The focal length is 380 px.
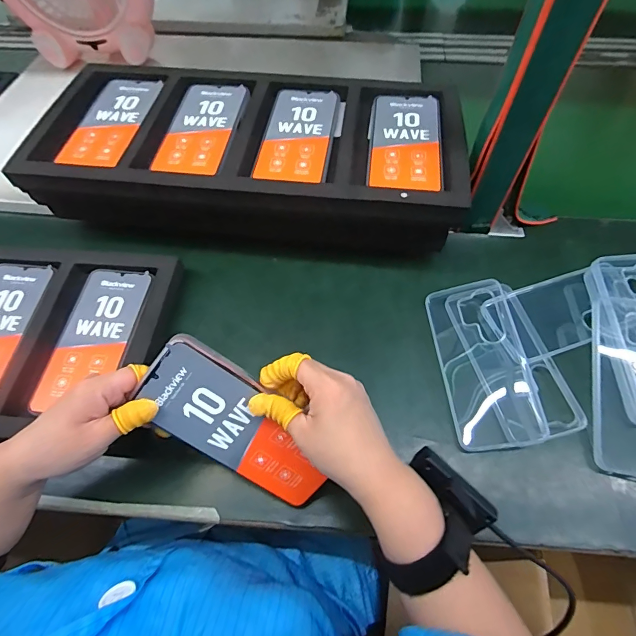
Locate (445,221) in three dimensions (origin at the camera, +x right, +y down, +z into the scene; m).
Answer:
(0.130, -0.098, 0.391)

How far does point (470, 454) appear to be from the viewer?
0.36m

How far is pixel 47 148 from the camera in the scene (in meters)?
0.44

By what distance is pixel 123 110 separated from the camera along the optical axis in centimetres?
47.9

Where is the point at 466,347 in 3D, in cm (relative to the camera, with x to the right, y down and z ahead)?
(16.2, 3.2, 41.4)

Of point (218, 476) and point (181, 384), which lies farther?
point (218, 476)

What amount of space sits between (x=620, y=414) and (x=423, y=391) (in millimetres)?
192

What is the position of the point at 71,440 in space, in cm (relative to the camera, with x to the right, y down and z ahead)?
(-17.4, 8.7, 27.4)

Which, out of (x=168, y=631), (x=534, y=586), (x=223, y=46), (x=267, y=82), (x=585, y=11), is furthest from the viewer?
(x=223, y=46)

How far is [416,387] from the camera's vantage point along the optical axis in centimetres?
40.7

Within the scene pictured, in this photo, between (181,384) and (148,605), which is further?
(181,384)

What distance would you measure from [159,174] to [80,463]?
287 mm

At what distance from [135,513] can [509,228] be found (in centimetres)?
52.9

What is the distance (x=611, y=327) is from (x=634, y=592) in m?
0.49

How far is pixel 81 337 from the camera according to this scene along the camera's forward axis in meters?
0.42

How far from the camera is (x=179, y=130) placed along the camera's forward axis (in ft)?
1.51

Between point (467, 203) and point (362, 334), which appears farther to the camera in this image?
point (362, 334)

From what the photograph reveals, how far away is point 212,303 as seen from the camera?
455 mm

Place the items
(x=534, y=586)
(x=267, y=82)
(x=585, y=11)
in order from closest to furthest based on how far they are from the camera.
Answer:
(x=585, y=11) → (x=534, y=586) → (x=267, y=82)

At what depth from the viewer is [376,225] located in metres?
0.41

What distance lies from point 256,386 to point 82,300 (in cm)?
26.5

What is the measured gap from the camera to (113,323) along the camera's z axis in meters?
0.42

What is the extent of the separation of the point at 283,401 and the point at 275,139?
31.1 cm
